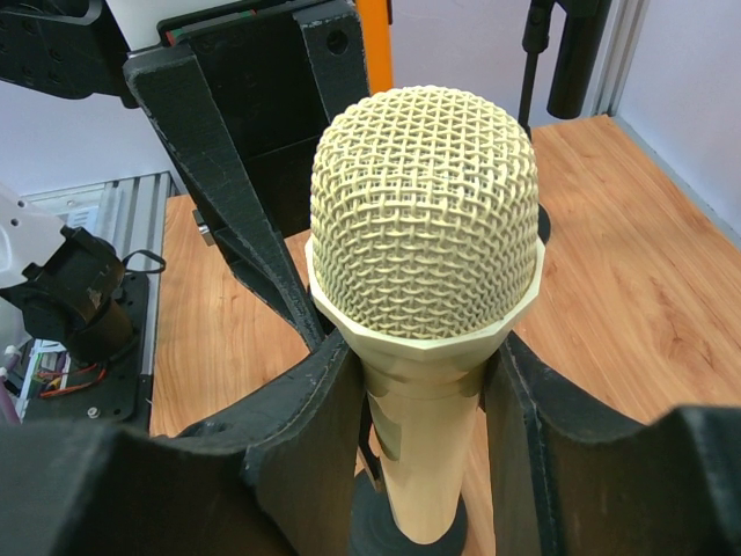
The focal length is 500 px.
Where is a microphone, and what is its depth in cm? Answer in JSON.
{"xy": [426, 248], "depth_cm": 8.1}
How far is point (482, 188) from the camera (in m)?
0.08
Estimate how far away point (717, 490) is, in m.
0.03
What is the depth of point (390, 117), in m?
0.09
